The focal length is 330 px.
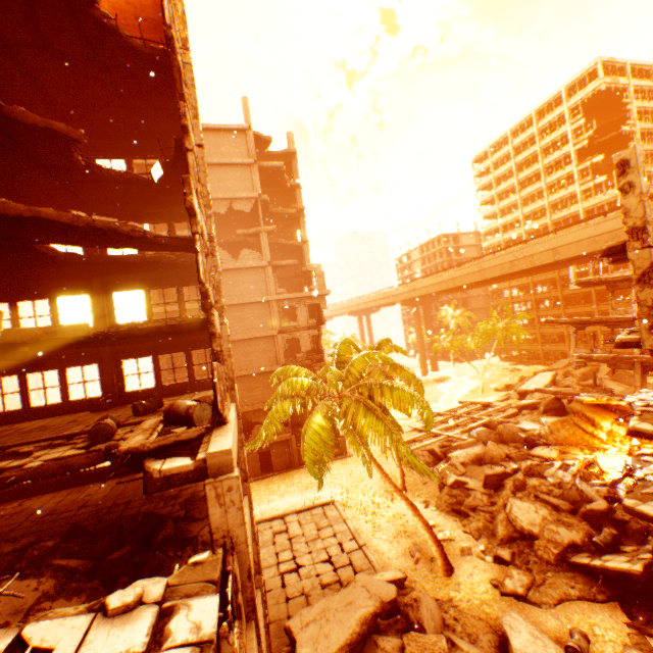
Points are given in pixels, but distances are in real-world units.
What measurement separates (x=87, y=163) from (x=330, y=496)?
22.8 meters

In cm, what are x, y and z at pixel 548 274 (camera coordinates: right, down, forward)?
(3687, -856, 5425)

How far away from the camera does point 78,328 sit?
7.84 m

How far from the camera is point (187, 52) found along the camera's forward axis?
1091 centimetres

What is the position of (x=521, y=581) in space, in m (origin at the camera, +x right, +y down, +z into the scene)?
(7.76, 10.11, 12.97)

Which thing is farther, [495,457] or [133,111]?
[495,457]

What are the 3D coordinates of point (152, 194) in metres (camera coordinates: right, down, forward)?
(-7.30, -5.55, 13.70)

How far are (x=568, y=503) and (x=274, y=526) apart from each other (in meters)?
15.8

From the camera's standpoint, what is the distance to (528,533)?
49.2ft

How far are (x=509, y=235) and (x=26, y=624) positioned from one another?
7110 cm

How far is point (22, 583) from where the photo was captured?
6.32 meters

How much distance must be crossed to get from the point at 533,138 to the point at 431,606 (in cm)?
6907

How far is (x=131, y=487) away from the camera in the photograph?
41.6 feet

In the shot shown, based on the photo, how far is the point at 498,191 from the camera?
61.8 meters

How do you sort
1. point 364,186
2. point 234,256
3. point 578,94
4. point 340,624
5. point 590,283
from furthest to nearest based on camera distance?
point 578,94
point 234,256
point 590,283
point 340,624
point 364,186

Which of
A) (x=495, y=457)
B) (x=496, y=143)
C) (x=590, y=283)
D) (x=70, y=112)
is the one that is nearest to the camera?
(x=70, y=112)

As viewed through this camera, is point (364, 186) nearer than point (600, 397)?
Yes

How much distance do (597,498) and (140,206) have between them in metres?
25.4

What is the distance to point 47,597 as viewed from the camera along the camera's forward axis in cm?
621

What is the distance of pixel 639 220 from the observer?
9578 millimetres

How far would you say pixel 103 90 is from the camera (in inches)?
463

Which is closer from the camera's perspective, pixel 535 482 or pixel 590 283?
pixel 535 482

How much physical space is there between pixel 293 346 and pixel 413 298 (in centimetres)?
4089
